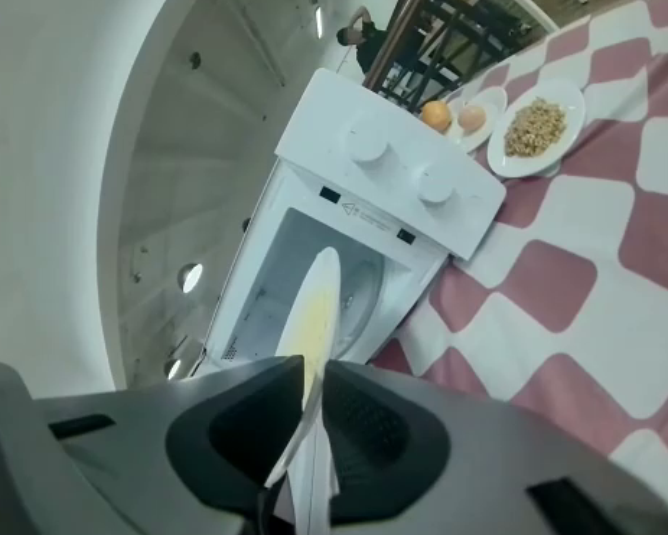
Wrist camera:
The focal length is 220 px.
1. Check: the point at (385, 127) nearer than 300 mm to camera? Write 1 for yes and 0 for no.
1
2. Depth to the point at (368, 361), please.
Around 336 mm.
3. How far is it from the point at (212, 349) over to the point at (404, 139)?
Around 387 mm.
